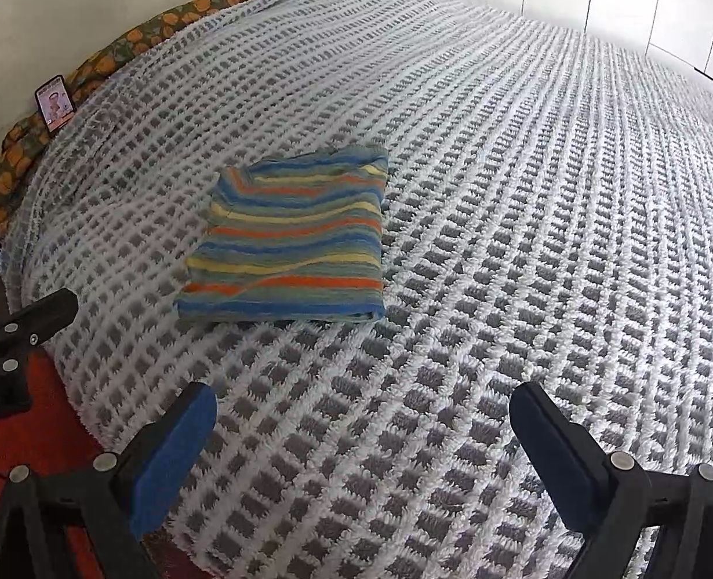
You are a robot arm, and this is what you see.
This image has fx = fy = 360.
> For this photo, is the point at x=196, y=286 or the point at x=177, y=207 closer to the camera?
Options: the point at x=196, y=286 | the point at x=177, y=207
the point at x=196, y=286
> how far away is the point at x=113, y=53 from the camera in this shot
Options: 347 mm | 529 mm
529 mm
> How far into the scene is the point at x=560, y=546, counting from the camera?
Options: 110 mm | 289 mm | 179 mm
179 mm
